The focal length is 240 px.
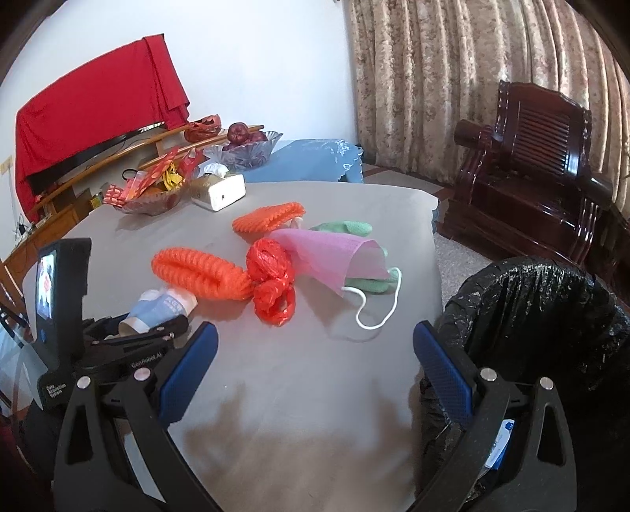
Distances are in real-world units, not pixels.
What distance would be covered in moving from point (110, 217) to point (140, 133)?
0.828m

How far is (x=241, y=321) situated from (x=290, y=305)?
0.173ft

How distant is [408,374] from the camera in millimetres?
166

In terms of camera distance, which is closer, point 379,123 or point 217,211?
point 217,211

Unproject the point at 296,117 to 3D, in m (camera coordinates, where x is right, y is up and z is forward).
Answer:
(-0.177, 1.272, 1.913)

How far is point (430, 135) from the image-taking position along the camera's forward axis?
1645mm

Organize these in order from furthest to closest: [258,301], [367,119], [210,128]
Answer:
[367,119] > [210,128] > [258,301]

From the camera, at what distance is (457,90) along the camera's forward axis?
1258 millimetres

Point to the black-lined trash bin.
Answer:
[552, 315]

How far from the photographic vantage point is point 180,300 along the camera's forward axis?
0.713 ft

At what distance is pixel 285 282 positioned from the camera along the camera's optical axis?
22.7 centimetres

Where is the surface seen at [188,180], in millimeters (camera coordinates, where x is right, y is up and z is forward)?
(-300, 183, 489)

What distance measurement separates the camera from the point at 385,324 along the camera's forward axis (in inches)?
8.26

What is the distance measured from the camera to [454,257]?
1025 mm

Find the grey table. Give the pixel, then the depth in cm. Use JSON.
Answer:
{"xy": [294, 394], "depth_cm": 16.5}

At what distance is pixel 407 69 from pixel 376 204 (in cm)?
192.7

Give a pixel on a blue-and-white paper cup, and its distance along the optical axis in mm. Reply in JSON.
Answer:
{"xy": [162, 309], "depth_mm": 195}

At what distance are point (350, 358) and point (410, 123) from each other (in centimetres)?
212.8

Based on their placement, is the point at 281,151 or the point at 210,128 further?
the point at 210,128

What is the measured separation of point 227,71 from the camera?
134.1 centimetres
